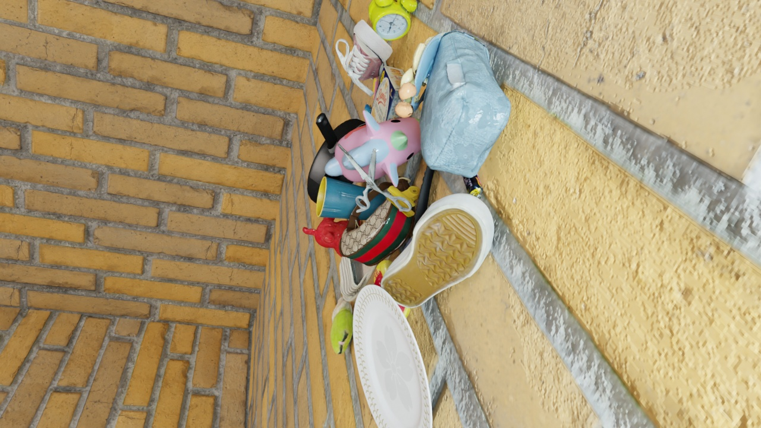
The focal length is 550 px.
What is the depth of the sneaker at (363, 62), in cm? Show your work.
Opposite edges: (361, 20), (370, 96)
True size across the line of sight ≈ 15.5 cm
Apparent size = √((370 − 361)² + (96 − 20)²) = 77 px
Distance = focal length × true size ÷ apparent size = 550 × 15.5 ÷ 77 = 110.7 cm
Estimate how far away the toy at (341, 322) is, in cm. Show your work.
Opposite edges: (341, 298), (340, 354)
True size across the line of sight ≈ 11.6 cm
Apparent size = √((341 − 340)² + (354 − 298)²) = 56 px
Distance = focal length × true size ÷ apparent size = 550 × 11.6 ÷ 56 = 113.9 cm
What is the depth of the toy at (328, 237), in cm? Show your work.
Opposite edges: (302, 229), (346, 229)
True size across the line of sight ≈ 9.5 cm
Apparent size = 346 − 302 = 44 px
Distance = focal length × true size ÷ apparent size = 550 × 9.5 ÷ 44 = 118.8 cm
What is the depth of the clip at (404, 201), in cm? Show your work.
Opposite edges: (384, 194), (418, 194)
True size across the line of sight ≈ 5.3 cm
Apparent size = 418 − 384 = 34 px
Distance = focal length × true size ÷ apparent size = 550 × 5.3 ÷ 34 = 85.7 cm
